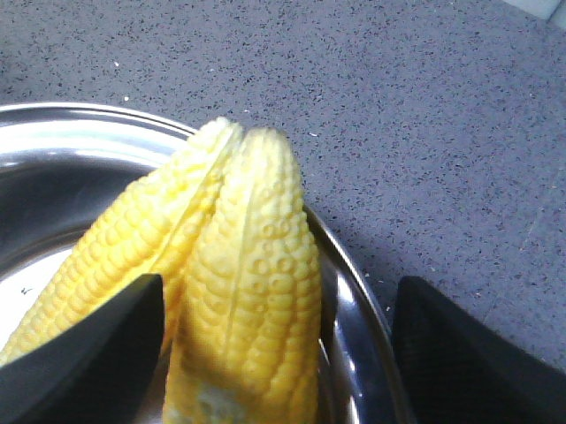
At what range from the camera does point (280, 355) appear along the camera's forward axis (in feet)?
0.389

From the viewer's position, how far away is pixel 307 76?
343 mm

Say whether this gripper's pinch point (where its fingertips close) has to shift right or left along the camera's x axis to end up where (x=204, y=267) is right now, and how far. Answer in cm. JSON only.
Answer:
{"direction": "left", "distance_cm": 2.2}

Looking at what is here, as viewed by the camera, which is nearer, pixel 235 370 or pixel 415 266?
pixel 235 370

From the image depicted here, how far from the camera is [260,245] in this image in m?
0.115

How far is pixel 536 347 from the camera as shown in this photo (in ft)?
0.872

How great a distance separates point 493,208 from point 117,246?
0.843 ft

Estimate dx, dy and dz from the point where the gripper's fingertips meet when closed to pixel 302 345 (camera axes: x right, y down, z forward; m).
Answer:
(0.005, 0.011, 0.001)

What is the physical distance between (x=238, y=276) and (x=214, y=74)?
0.847 ft

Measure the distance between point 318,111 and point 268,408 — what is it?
0.245m

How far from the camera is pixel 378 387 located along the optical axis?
0.132m

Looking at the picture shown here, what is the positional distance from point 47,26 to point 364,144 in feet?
0.891

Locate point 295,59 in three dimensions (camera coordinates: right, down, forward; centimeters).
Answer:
(1.0, -11.1, 34.9)

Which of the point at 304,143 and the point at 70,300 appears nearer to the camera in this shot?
the point at 70,300

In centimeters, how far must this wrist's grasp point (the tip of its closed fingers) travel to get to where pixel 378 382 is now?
4.0

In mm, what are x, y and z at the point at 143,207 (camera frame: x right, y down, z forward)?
(-43, 2, 136)

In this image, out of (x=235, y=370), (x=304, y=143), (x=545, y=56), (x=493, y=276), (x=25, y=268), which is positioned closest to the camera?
(x=235, y=370)

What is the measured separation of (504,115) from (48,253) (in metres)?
0.318

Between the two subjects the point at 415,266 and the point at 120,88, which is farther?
the point at 120,88

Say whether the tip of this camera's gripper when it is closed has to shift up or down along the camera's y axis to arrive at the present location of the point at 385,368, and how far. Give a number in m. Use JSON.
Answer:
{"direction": "down", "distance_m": 0.021}

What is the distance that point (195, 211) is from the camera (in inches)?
5.33

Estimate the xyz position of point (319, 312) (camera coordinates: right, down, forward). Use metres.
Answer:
(0.011, 0.033, 0.128)

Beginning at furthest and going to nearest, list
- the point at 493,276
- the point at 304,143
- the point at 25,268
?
the point at 304,143 → the point at 493,276 → the point at 25,268

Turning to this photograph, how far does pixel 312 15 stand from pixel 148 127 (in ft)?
0.820

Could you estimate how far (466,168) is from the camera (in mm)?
314

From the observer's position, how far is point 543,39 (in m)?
0.363

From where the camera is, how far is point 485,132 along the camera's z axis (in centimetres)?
32.6
